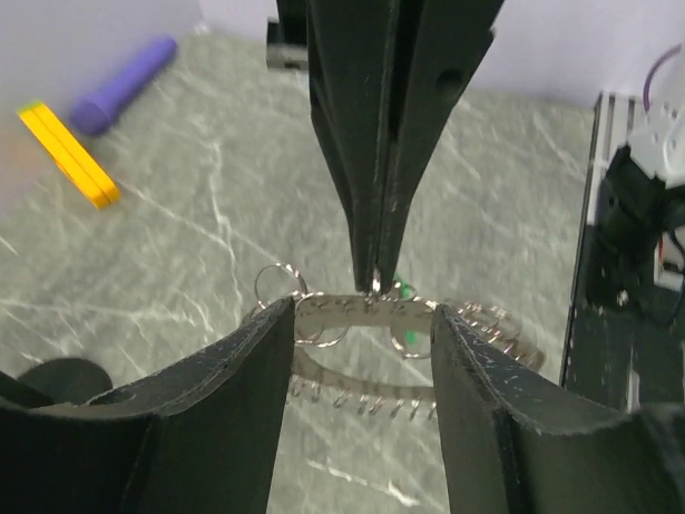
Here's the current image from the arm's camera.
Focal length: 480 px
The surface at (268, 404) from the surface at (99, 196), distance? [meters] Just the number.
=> 0.598
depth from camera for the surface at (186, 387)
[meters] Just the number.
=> 0.084
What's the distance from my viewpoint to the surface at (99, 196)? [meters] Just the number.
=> 0.629
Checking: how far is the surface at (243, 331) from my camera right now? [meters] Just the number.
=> 0.117
